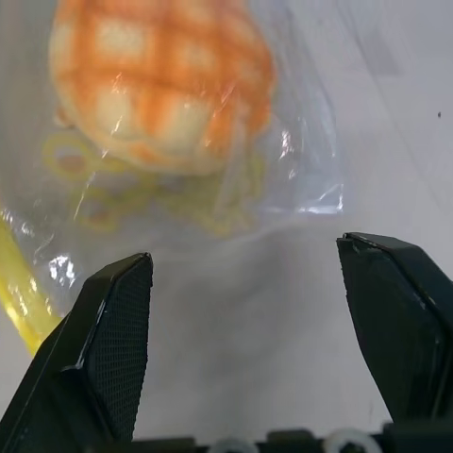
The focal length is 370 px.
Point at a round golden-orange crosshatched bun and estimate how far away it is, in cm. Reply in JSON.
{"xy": [164, 80], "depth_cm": 10.7}
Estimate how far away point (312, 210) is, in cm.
16.4
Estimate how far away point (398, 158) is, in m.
0.208
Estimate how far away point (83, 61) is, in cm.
10.8
